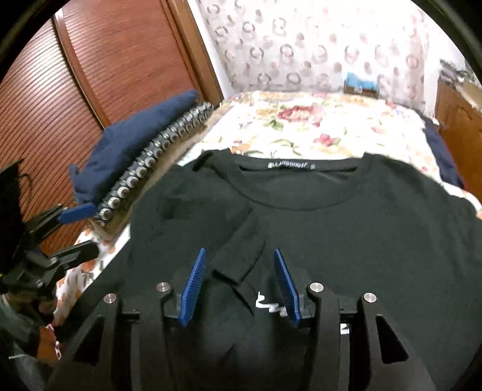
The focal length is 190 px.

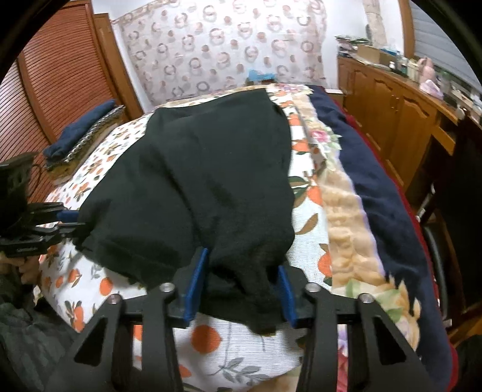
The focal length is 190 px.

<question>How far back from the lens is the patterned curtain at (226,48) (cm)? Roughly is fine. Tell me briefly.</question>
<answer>Estimated at 138 cm.</answer>
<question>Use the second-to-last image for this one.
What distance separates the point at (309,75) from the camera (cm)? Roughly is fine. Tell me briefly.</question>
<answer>It's roughly 133 cm from the lens.</answer>
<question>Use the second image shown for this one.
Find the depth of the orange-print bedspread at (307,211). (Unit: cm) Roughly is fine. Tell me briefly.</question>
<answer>Roughly 14 cm.</answer>
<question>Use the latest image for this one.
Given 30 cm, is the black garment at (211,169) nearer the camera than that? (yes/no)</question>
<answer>yes</answer>
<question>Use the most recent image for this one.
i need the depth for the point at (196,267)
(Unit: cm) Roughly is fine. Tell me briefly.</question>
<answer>Looks like 9 cm.</answer>
